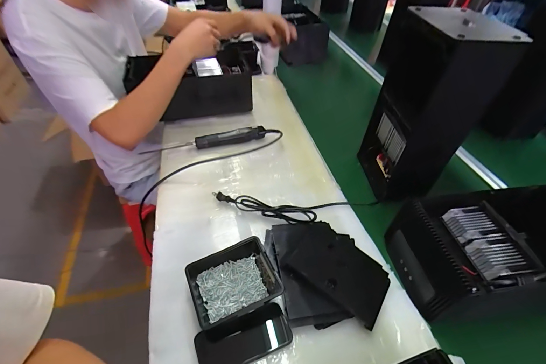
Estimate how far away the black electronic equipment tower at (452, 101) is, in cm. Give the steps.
Opposite edges: (488, 16), (378, 200)
Real size ≈ 47.7 cm
Apparent size = √((488 − 378)² + (200 − 16)²) = 214 px
Focal length ≈ 270 px
Distance from the camera = focal length × real size ÷ apparent size = 270 × 47.7 ÷ 214 = 60.2 cm
